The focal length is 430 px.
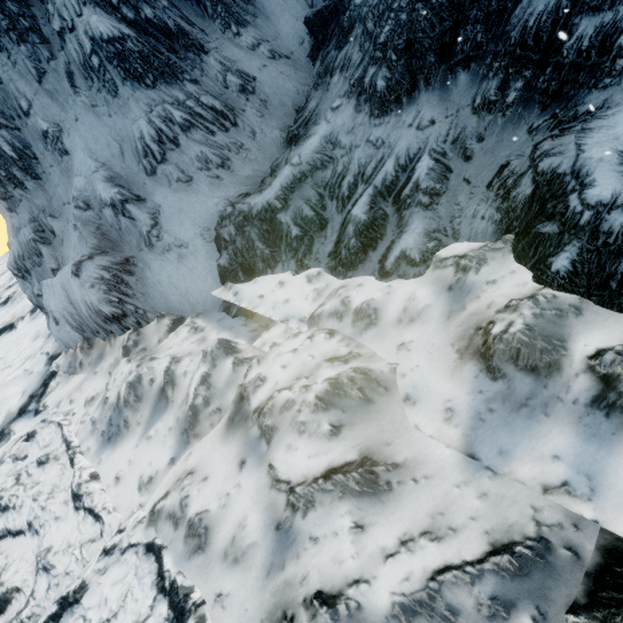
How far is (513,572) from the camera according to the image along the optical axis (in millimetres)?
4420

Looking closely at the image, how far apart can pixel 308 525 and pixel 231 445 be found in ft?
9.29

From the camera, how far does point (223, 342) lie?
10.4 meters

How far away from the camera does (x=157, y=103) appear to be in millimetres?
14372

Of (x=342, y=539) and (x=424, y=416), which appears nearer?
(x=342, y=539)

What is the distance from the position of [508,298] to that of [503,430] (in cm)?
220

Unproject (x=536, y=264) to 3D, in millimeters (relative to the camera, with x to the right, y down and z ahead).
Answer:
(3667, -741, 6797)

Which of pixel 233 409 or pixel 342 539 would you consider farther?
pixel 233 409

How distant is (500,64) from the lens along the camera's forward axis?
347 inches

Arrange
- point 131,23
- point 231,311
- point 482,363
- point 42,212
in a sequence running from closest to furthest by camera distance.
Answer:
point 482,363 < point 231,311 < point 131,23 < point 42,212

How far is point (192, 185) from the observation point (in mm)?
14407

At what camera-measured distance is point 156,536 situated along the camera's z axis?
7882 mm

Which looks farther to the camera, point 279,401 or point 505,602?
point 279,401

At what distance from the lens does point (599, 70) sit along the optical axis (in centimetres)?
704

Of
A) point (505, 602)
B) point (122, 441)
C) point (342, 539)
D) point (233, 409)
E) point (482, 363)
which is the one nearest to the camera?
point (505, 602)

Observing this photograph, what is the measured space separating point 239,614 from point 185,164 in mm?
12764

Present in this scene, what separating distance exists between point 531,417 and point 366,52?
1066 cm

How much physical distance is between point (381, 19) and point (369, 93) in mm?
1999

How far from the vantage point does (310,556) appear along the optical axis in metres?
5.72

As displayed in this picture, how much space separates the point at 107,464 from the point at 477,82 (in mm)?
11905

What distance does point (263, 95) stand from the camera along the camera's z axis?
15252mm

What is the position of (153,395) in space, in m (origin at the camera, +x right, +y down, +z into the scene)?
(-3.88, 2.14, 10.79)

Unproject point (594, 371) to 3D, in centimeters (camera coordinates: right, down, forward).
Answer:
(375, 81, 537)
